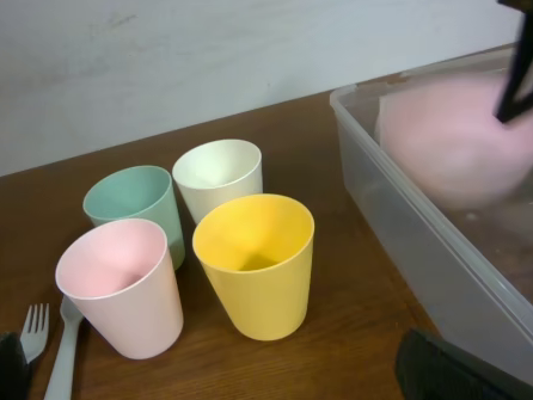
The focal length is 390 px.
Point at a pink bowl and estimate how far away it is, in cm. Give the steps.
Location: (466, 157)
Edge pixels: (417, 85), (523, 176)
Apparent size = √((523 - 417)² + (176 - 85)²) = 140 px
True size ≈ 12.1 cm
Distance = focal length × true size / apparent size = 390 × 12.1 / 140 = 33.7 cm
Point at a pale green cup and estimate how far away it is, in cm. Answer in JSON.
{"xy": [134, 195], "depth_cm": 36.7}
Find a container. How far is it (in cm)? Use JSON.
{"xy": [476, 290], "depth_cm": 20.4}
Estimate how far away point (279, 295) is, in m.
0.24
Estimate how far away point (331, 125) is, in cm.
51.6
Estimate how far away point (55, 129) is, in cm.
60.5
